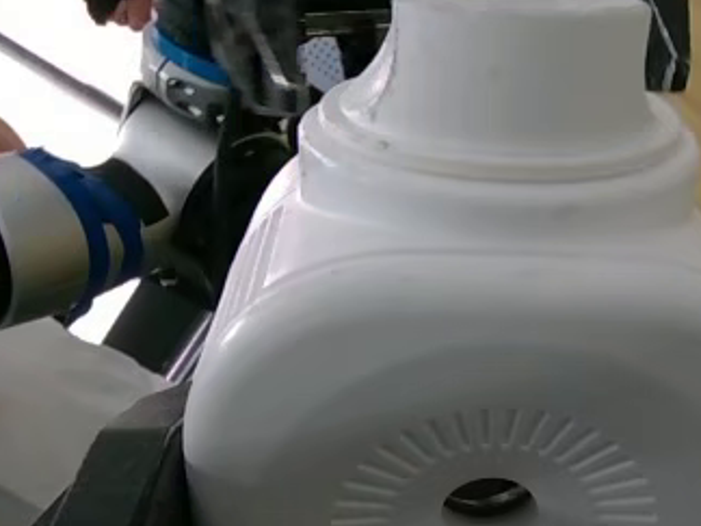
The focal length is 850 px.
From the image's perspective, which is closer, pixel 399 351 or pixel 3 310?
pixel 399 351

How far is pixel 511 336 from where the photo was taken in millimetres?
64

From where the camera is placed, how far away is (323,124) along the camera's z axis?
0.254 ft

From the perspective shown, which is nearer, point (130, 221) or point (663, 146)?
point (663, 146)

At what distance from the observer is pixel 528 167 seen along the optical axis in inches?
2.63

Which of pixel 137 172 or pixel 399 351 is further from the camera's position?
pixel 137 172

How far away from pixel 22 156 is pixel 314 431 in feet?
0.947

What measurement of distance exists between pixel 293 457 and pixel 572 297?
26 mm

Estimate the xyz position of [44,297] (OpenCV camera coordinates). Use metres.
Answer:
(-0.109, 0.013, 0.311)

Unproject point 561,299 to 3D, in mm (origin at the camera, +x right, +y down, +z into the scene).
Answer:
(16, 3, 65)

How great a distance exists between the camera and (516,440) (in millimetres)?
70

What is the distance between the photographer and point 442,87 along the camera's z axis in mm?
69

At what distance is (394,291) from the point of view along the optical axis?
6.5 centimetres

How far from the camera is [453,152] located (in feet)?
0.224

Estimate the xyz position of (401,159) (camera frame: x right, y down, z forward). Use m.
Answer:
(0.004, -0.008, 0.070)

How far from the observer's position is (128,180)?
34.7 centimetres

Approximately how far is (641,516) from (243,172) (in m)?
0.283

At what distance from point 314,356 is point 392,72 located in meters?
0.025

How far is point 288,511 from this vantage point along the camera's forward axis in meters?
0.074

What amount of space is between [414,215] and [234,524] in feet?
0.104
